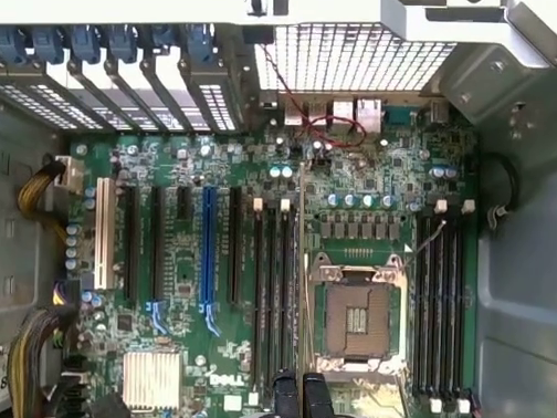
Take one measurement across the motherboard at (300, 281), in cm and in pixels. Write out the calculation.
Actual span: about 30.6 cm
Opposite edges: (80, 300), (476, 267)
Apparent span = sqrt((476 - 80)^2 + (300 - 267)^2) = 397 px
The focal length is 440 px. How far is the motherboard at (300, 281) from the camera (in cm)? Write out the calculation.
Distance = focal length * actual span / apparent span = 440 * 30.6 / 397 = 33.9 cm
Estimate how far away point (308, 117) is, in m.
0.32
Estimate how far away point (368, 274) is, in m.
0.33
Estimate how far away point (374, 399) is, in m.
0.33
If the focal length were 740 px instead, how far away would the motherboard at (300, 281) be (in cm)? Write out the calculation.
Distance = focal length * actual span / apparent span = 740 * 30.6 / 397 = 57.0 cm
